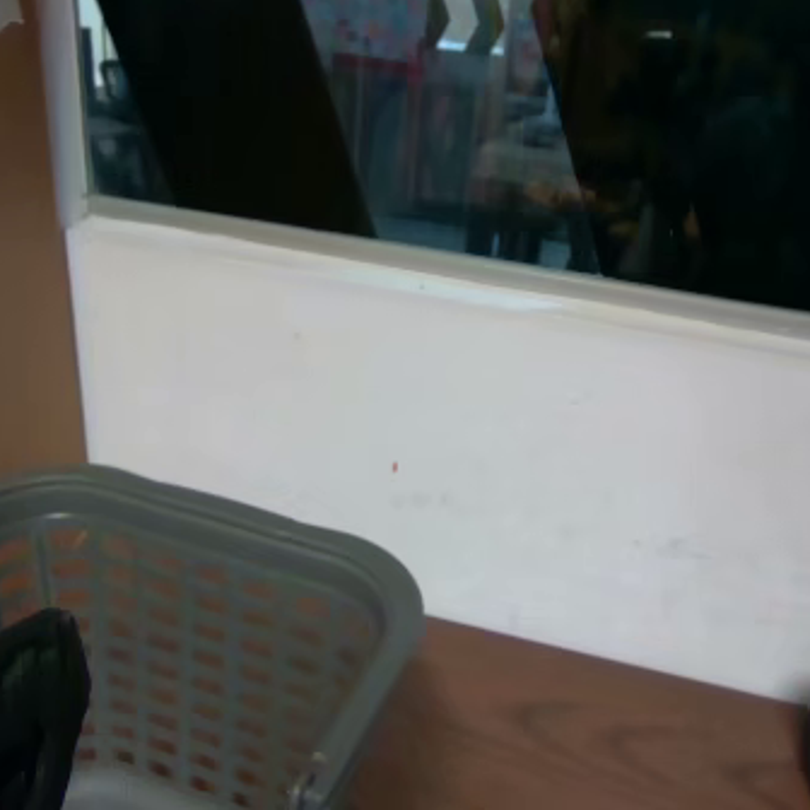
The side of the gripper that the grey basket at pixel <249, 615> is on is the left.
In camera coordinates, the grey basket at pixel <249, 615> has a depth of 49.6cm.
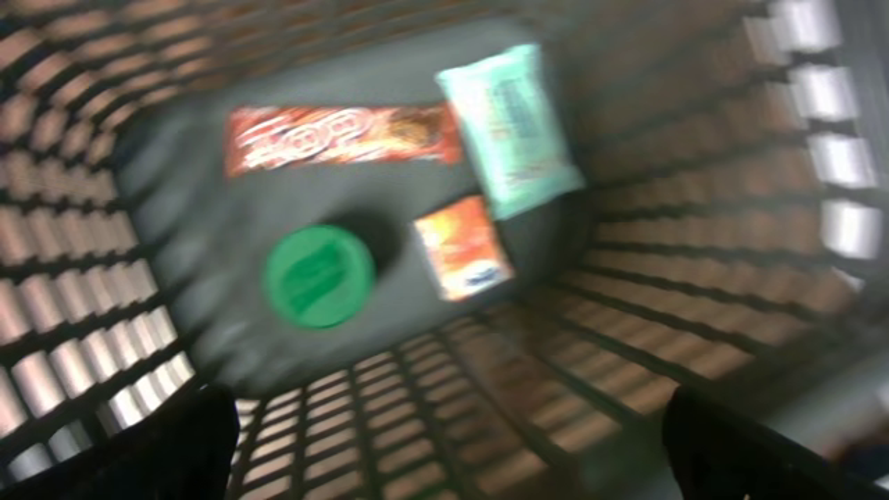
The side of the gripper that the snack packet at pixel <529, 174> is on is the right.
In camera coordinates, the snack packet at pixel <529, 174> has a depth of 38.6cm.
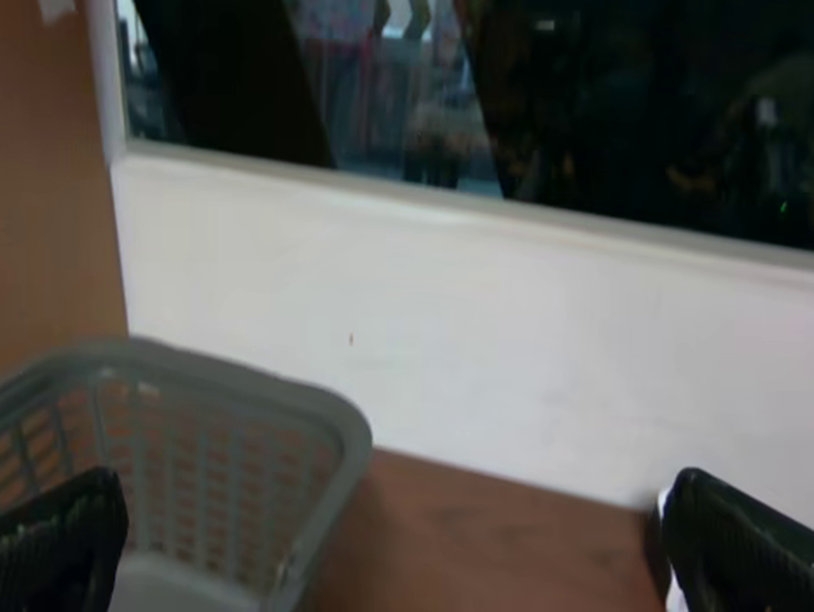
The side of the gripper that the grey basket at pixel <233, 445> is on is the left.
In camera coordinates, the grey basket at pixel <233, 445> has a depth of 50.0cm.
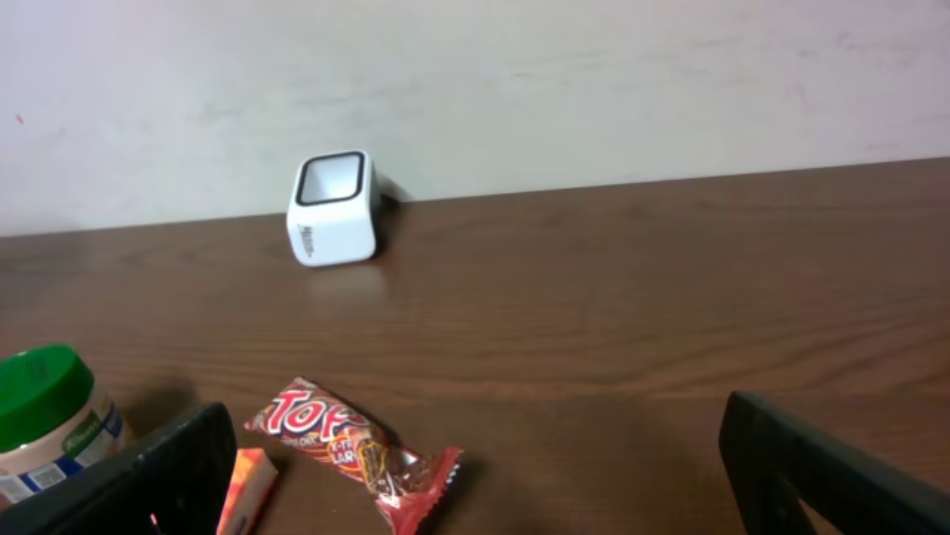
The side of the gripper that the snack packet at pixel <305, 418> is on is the left.
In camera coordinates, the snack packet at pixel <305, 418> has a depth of 28.9cm.
